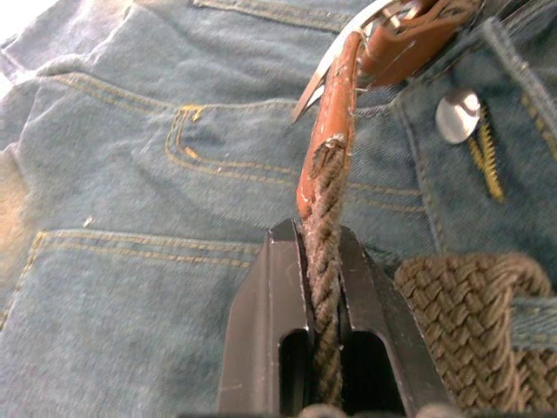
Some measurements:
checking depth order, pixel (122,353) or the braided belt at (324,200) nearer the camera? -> The braided belt at (324,200)
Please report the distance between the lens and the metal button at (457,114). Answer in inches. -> 4.4 inches
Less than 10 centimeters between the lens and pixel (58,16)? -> No
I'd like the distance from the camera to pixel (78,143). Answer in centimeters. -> 20.1 centimeters
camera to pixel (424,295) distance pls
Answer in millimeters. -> 90 millimeters
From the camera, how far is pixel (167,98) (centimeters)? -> 19.2 centimeters
